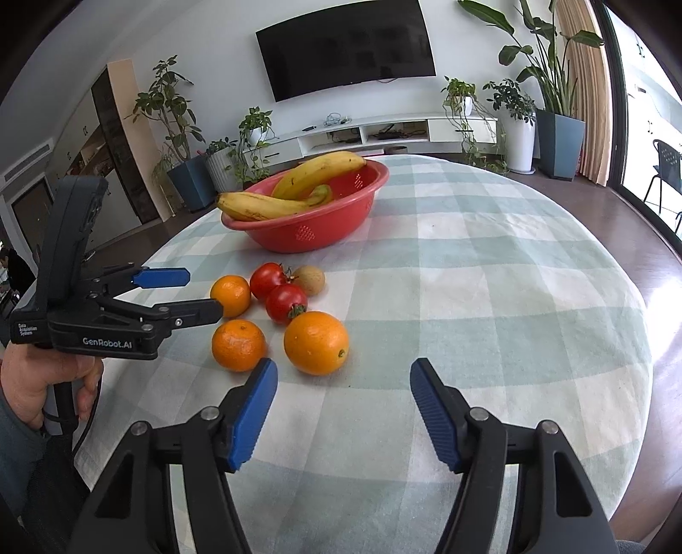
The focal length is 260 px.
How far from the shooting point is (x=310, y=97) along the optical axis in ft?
5.65

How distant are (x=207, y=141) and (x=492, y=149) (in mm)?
2590

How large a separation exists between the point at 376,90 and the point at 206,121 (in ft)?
5.32

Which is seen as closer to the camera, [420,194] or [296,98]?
[420,194]

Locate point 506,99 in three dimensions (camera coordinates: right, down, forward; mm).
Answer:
(1169, -1401, 1179)

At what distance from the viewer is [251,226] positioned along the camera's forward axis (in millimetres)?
211

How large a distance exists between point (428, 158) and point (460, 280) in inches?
15.24

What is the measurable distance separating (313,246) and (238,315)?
0.10m

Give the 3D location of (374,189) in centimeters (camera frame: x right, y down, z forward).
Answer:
(2.9, -9.5, 21.9)

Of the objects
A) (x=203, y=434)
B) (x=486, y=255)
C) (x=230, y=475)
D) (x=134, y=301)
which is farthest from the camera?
(x=134, y=301)

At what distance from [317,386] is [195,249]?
11.90 inches

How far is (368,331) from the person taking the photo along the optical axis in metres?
0.17

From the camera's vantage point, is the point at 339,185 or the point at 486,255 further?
the point at 339,185

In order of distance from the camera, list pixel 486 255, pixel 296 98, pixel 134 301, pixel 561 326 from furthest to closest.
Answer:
1. pixel 296 98
2. pixel 134 301
3. pixel 486 255
4. pixel 561 326

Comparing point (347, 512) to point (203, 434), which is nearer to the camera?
point (203, 434)

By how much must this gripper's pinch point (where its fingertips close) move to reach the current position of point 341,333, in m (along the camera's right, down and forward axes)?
(-0.002, -0.015, 0.018)

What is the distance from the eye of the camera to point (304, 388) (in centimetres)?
15.2

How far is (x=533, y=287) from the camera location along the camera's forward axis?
16.4cm

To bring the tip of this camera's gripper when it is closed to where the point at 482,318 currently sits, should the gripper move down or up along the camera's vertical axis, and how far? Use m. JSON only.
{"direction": "up", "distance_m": 0.021}

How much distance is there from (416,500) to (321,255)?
0.715 feet

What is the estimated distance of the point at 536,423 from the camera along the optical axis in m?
0.10

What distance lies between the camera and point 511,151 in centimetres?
141.1

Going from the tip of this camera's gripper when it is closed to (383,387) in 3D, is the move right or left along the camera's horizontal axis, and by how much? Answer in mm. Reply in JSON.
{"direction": "right", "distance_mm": 23}

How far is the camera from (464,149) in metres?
1.52

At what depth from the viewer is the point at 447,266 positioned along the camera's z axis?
0.20 m

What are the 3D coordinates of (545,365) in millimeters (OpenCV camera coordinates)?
(124, 43, 120)

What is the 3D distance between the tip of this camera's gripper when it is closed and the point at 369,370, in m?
0.03
